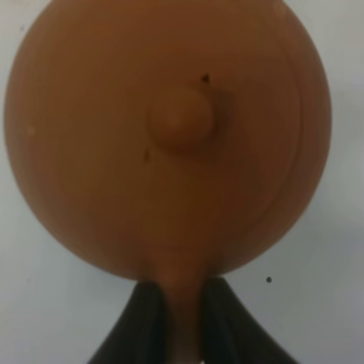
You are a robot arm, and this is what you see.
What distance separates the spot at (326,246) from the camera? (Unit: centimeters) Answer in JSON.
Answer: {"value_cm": 25.3}
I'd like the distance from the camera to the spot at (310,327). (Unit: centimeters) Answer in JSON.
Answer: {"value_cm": 25.3}
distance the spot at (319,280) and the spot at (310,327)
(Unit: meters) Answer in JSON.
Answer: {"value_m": 0.026}
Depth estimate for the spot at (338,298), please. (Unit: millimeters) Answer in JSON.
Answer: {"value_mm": 256}
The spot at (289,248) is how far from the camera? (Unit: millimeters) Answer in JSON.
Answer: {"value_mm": 249}
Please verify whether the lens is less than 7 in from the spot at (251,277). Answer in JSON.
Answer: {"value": false}
